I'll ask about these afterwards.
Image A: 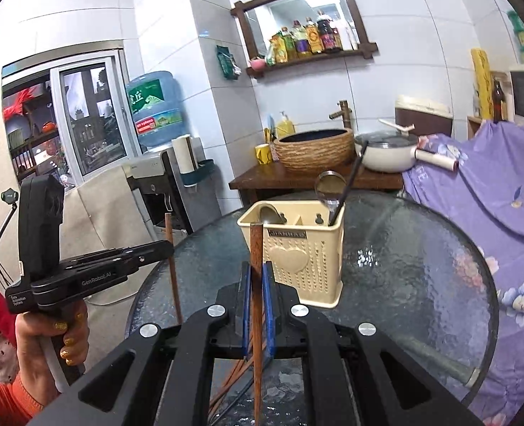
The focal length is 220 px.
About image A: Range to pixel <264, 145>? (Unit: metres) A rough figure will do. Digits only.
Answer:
1.24
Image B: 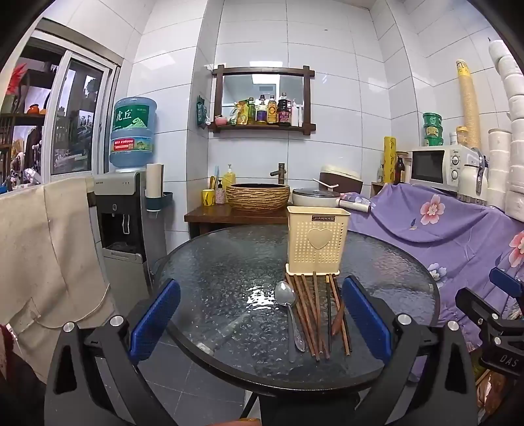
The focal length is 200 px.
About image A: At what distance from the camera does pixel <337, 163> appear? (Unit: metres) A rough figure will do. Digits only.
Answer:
0.90
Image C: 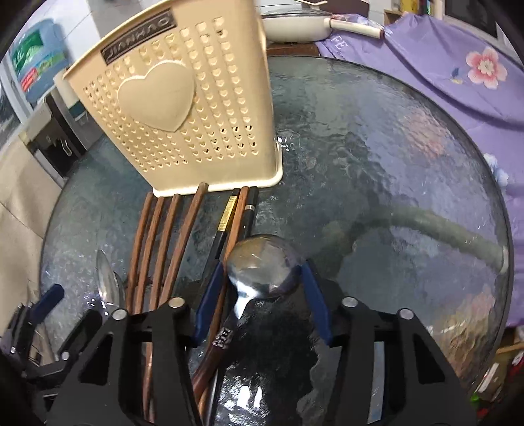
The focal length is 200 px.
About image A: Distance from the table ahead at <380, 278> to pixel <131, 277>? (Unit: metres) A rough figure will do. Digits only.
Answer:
1.24
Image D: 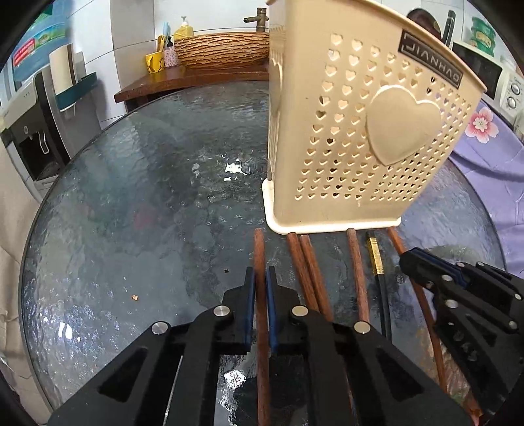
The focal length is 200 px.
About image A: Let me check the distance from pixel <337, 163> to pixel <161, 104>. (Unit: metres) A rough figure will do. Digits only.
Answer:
0.87
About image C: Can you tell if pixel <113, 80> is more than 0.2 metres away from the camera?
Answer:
Nope
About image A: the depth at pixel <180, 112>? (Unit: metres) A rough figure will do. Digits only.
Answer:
1.04
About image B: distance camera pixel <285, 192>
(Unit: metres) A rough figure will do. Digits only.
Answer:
1.14
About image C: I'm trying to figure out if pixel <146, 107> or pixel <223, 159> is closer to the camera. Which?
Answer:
pixel <146, 107>
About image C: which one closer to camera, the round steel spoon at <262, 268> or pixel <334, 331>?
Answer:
pixel <334, 331>
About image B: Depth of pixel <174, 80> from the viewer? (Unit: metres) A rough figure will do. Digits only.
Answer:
0.92
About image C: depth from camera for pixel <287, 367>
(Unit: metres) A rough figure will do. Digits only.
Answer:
0.10
